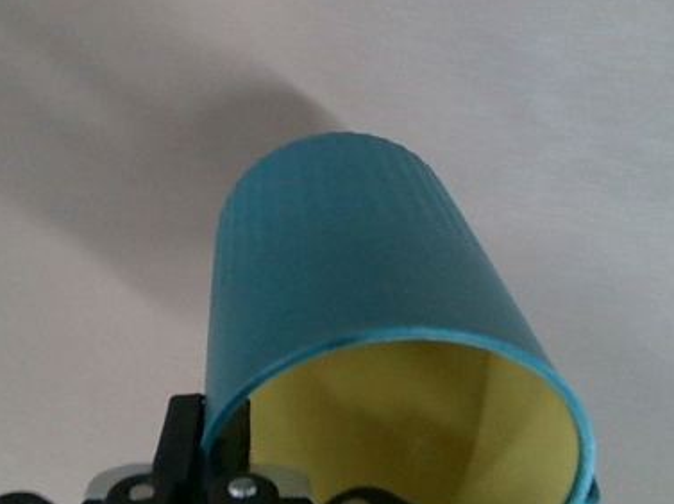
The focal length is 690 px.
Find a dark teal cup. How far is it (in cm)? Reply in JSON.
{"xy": [370, 335], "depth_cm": 11.5}
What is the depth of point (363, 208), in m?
0.151
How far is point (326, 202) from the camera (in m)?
0.155
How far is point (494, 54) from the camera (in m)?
0.263
